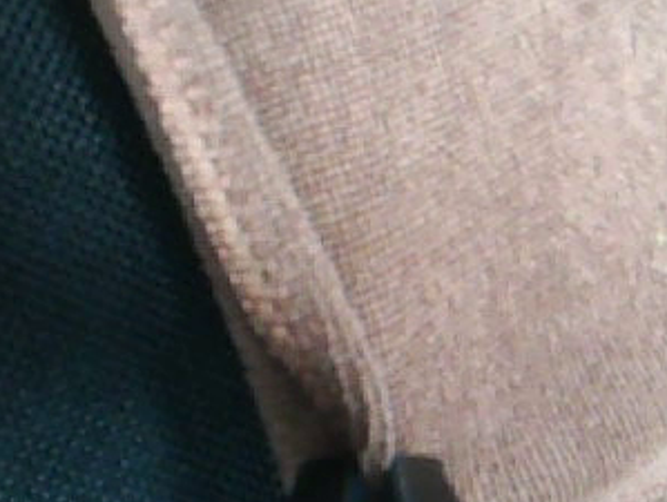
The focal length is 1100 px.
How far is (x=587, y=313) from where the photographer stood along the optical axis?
0.167 meters

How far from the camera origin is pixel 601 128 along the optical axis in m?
0.170

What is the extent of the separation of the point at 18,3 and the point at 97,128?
16 millimetres

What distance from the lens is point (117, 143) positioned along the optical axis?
132 millimetres

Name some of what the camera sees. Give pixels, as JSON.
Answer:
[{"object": "stitched hem", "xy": [228, 210]}]

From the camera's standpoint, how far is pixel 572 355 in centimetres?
16.5

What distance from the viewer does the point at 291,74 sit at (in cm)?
14.2

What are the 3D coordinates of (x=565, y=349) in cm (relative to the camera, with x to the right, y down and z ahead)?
(3.5, 1.5, 16.4)

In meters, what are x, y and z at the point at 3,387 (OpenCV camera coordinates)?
(-0.038, 0.016, 0.128)

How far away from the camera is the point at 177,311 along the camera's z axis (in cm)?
13.8

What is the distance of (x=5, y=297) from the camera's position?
12.7 cm

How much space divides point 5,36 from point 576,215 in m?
0.087

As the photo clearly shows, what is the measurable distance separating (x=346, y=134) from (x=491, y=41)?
2.9 cm

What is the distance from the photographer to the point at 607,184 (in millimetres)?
170

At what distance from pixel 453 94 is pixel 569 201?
0.086ft
